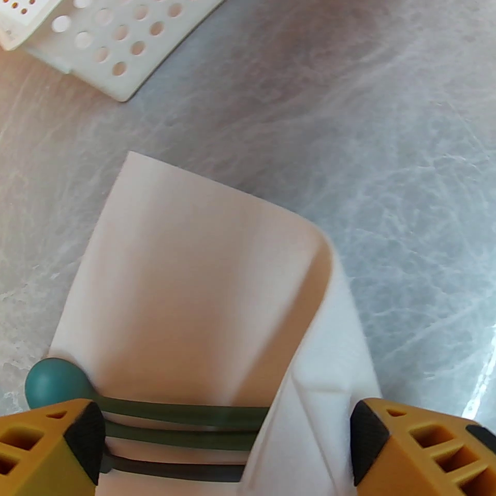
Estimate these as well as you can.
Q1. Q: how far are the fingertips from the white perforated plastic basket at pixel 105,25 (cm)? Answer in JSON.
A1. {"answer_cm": 16.3}

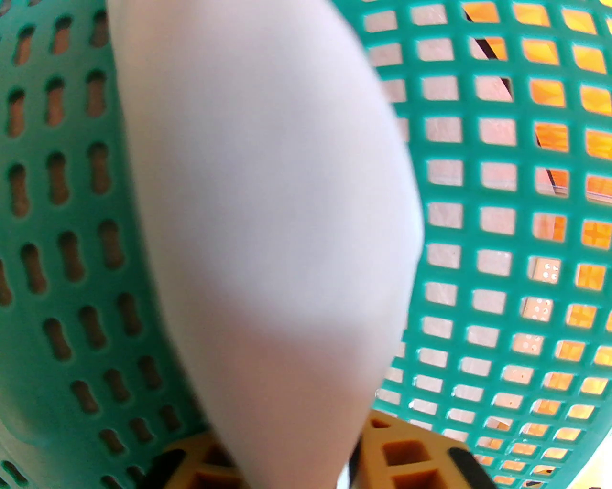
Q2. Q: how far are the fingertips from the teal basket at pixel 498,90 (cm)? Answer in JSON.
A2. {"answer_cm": 26.7}

